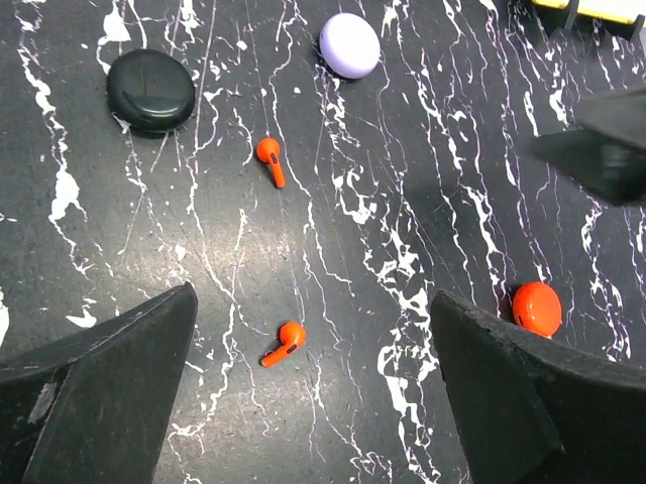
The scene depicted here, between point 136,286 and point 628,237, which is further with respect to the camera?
point 628,237

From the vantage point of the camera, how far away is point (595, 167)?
0.952 ft

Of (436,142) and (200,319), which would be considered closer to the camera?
(200,319)

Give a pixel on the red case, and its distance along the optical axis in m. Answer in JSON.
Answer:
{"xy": [535, 308], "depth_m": 0.338}

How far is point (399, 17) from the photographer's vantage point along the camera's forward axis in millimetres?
351

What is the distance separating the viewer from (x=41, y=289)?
204 mm

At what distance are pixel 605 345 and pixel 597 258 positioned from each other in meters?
0.09

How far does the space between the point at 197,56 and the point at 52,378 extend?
0.807 ft

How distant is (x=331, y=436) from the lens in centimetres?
26.1

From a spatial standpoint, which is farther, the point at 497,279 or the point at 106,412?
the point at 497,279

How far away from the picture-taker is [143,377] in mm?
105

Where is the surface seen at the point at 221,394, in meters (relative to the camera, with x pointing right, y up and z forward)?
(-0.056, -0.089, 0.234)

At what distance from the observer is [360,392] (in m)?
0.28

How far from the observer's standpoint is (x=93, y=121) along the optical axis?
0.23m

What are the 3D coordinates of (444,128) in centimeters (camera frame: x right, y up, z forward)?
(11.5, 10.4, 35.3)

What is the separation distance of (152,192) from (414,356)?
0.712ft

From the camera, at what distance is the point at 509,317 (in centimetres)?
35.1

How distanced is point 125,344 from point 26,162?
173 mm

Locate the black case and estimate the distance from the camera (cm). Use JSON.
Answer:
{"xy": [152, 91], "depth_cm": 22.6}
